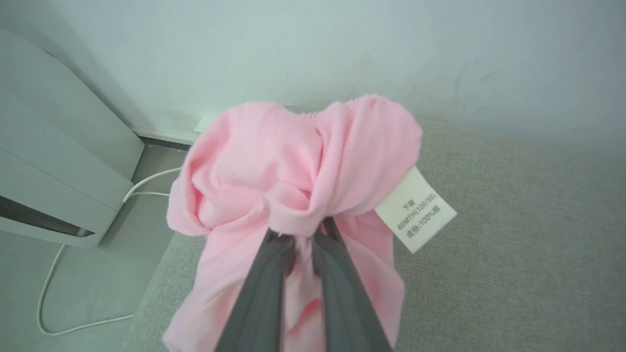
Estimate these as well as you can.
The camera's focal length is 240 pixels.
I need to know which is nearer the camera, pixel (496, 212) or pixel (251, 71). Pixel (496, 212).
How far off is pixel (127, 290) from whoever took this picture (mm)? 599mm.
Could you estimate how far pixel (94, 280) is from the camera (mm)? 614mm.
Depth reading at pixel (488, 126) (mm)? 411mm.
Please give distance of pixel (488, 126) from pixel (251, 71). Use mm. 439mm.
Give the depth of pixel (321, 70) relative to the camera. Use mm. 407mm.
